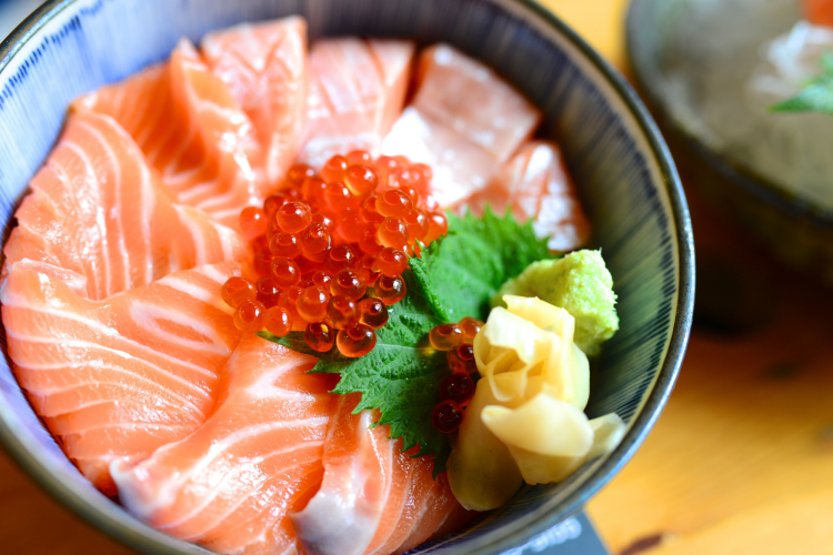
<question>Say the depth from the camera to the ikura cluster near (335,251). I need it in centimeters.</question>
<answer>15.9</answer>
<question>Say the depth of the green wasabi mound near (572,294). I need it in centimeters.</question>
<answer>15.5</answer>
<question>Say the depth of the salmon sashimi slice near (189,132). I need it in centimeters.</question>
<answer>19.0</answer>
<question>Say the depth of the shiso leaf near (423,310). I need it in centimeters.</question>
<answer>16.1</answer>
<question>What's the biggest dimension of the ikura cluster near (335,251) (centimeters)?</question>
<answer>4.5</answer>
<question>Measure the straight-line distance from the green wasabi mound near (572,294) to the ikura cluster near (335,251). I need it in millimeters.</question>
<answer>45</answer>
